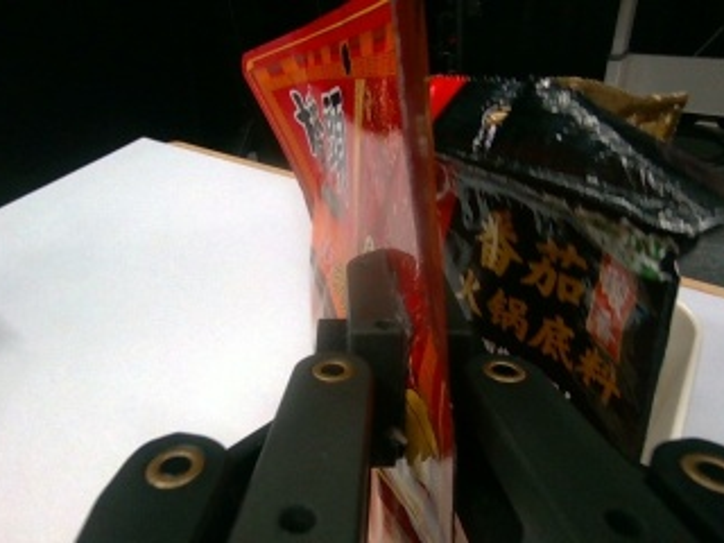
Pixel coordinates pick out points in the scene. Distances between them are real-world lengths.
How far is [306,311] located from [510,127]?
271mm

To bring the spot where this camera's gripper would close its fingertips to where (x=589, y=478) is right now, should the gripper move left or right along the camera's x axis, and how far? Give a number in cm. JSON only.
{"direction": "right", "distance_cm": 2.1}

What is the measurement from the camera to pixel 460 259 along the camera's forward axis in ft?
0.65

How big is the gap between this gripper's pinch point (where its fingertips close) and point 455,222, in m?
0.09

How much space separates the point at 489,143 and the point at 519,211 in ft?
0.08

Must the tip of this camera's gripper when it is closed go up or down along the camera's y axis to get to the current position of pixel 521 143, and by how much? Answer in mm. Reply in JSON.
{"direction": "up", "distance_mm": 46}

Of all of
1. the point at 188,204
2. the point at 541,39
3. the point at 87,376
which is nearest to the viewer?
the point at 87,376

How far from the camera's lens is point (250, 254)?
475mm

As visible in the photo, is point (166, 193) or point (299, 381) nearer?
point (299, 381)

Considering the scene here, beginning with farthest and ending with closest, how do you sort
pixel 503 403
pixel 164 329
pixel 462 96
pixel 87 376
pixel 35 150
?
pixel 35 150 > pixel 164 329 > pixel 87 376 > pixel 462 96 > pixel 503 403

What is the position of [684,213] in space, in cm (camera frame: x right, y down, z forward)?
(7.4, -1.3, 11.6)

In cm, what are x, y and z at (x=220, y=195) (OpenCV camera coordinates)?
(-16.7, -9.0, 57.4)

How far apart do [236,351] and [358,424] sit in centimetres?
33.1

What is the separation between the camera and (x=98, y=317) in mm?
427

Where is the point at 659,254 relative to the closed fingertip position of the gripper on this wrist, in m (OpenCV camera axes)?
(0.069, -0.010, 0.010)

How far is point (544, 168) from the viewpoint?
0.480 feet

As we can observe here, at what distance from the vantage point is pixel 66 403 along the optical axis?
35.4cm

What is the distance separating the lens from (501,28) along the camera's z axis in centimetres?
194.9

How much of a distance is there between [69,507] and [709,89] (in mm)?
1685

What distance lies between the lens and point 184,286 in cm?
44.7

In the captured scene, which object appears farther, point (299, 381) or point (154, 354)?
point (154, 354)

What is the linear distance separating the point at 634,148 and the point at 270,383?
0.917 feet

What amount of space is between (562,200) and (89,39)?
1.45 metres

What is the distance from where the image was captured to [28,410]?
0.35m

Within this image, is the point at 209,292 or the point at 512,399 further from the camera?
the point at 209,292

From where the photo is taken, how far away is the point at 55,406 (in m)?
0.35

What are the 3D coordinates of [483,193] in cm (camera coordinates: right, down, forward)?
(4.2, -2.7, 17.3)
